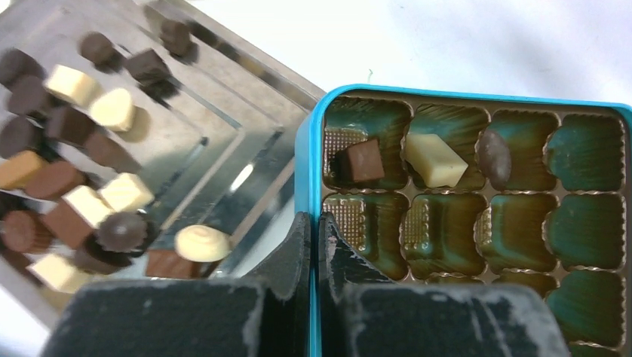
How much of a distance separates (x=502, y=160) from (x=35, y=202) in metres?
0.329

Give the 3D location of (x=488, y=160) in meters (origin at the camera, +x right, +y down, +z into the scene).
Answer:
(0.096, -0.010, 0.179)

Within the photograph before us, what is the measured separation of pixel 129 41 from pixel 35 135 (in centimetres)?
11.2

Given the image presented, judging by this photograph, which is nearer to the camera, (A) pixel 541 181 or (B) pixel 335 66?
(A) pixel 541 181

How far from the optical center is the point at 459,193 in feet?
0.595

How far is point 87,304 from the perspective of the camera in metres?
0.033

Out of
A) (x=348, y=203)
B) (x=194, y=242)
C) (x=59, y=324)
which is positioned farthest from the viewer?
(x=194, y=242)

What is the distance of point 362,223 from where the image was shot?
0.177 metres

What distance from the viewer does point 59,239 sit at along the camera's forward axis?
232 millimetres

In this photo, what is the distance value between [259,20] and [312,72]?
75mm

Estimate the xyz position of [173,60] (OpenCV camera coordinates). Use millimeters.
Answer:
(-127, -105, 291)

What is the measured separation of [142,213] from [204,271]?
69mm

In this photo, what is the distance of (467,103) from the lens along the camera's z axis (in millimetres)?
156

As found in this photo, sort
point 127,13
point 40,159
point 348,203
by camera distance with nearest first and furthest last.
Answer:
1. point 348,203
2. point 40,159
3. point 127,13

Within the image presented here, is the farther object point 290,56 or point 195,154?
point 290,56

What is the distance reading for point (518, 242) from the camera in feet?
0.626

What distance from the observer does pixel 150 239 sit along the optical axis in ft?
0.813

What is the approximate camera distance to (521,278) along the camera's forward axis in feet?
0.593

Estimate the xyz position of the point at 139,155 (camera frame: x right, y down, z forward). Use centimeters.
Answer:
(-14.4, -1.9, 26.6)

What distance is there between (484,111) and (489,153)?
0.030 metres

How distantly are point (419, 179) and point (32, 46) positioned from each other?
354mm

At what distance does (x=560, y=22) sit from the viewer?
1.005 feet

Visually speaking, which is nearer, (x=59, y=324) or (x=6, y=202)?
(x=59, y=324)
